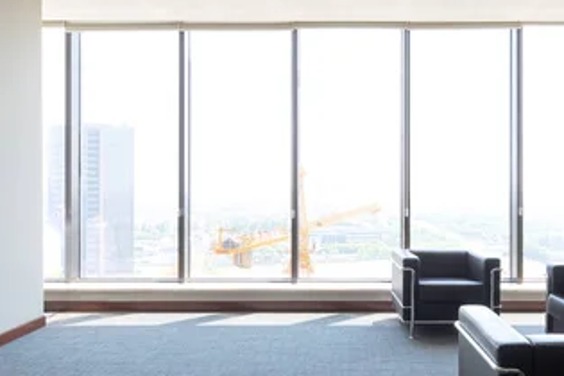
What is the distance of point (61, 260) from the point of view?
9.20 meters

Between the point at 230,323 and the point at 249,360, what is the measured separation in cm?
173

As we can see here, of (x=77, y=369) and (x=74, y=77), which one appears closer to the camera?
(x=77, y=369)

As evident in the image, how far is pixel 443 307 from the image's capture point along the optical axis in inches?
277

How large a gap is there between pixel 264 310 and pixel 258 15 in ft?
11.5

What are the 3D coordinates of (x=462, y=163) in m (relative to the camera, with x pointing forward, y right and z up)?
(8.72, 2.24, 0.30)

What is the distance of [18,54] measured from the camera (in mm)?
7332

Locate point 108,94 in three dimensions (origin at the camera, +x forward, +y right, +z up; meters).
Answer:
(9.15, -2.15, 1.18)

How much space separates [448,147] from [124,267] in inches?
169

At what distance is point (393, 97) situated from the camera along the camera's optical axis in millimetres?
8792

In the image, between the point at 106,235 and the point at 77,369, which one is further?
the point at 106,235

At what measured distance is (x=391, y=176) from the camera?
347 inches

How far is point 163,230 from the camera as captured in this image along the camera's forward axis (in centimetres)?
910

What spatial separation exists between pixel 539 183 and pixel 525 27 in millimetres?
1940

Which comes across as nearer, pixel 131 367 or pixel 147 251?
pixel 131 367

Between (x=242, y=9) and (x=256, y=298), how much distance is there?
3.37m

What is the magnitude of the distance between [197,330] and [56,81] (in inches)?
147

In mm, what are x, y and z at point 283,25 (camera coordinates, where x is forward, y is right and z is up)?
(8788, 28, 1995)

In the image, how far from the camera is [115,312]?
8734mm

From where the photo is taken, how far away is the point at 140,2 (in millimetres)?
8009

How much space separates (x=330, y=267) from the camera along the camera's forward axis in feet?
29.2
